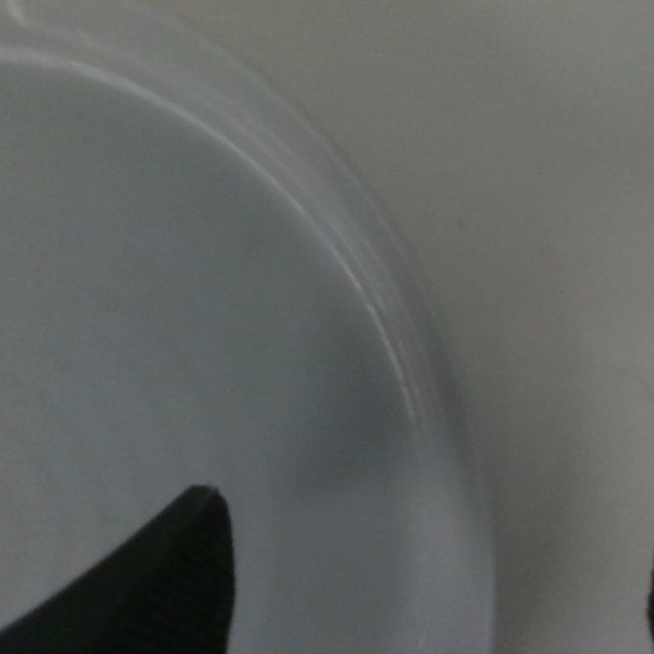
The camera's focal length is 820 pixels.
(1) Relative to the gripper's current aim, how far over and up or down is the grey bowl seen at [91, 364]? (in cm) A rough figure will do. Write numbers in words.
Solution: left: six centimetres / up: two centimetres
